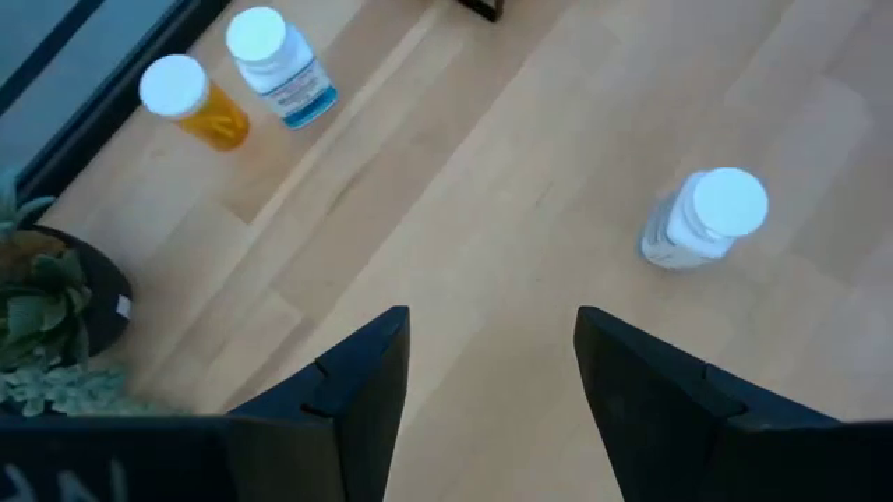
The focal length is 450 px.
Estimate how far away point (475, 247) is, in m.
0.332
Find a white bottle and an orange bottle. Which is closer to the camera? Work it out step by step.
White bottle: pixel (715, 211), depth: about 24.1 cm
Orange bottle: pixel (182, 96), depth: about 29.7 cm
Depths: 24.1 < 29.7
Answer: white bottle
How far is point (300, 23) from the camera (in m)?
0.377
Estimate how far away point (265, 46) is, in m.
0.281
